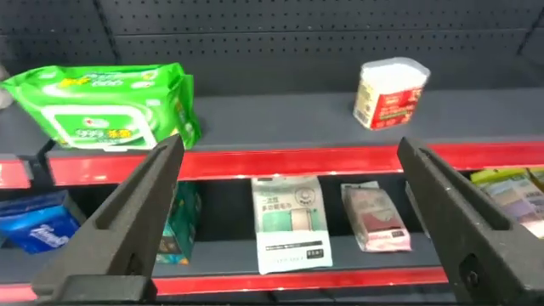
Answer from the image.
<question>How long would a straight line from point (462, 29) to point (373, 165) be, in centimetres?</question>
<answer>Close to 42.2cm.</answer>
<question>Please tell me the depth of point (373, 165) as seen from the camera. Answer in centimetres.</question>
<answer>Depth: 40.2cm.</answer>
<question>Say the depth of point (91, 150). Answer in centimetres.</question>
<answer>I'd say 37.0cm.</answer>
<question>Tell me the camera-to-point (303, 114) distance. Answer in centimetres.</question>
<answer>Roughly 44.7cm.</answer>
